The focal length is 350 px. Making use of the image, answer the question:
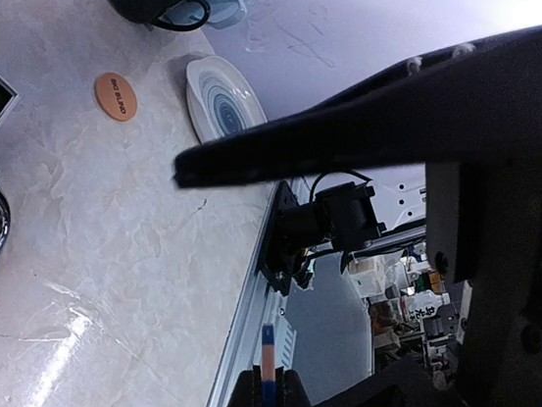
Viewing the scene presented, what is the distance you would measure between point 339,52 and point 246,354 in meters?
0.488

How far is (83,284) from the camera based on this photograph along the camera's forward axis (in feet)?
0.650

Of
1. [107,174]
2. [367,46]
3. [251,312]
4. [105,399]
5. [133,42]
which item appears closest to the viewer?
[105,399]

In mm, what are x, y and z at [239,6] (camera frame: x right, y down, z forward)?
(-35, -230, 358)

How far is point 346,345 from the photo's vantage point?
2.111ft

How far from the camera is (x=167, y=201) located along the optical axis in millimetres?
304

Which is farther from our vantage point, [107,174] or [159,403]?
[107,174]

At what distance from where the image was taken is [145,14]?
31.9cm

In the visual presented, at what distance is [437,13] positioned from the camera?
0.474 m

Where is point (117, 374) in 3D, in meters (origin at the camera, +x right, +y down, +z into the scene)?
(-0.102, 0.113, 0.195)

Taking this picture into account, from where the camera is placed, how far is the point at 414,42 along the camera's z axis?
514 millimetres

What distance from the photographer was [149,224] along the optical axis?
27.4cm

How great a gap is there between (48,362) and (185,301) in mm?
140

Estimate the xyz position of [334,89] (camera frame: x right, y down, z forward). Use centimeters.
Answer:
(11.4, -20.3, 59.2)

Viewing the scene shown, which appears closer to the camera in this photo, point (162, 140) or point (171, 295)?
point (171, 295)

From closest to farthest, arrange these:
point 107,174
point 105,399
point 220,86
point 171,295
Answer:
point 105,399 → point 107,174 → point 171,295 → point 220,86

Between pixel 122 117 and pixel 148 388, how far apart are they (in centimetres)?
22.1

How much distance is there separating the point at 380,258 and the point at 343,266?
127 mm

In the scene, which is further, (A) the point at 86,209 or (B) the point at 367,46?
(B) the point at 367,46

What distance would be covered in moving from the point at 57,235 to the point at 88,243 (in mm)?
25

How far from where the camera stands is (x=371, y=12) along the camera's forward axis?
0.496 m

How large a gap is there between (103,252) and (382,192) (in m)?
0.488

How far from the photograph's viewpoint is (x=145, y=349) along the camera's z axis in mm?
226
